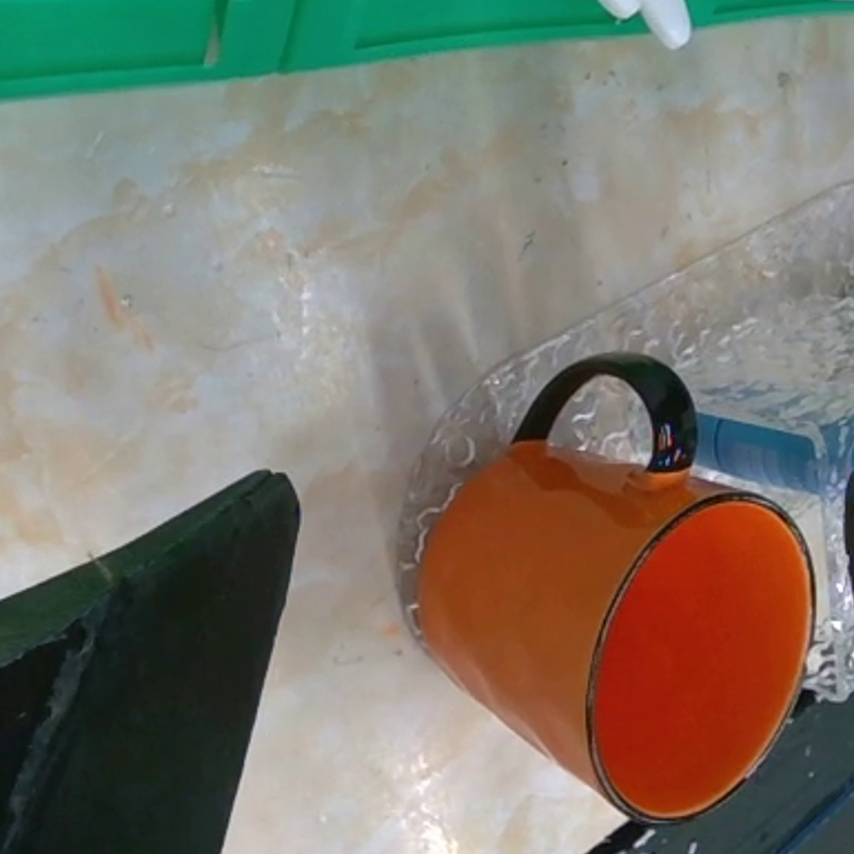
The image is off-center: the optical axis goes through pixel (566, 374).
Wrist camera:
**Assuming the axes x right, y down, z forward, what is the location of the orange steel-lined mug in millimetres relative to the camera?**
[11, 47, 228]

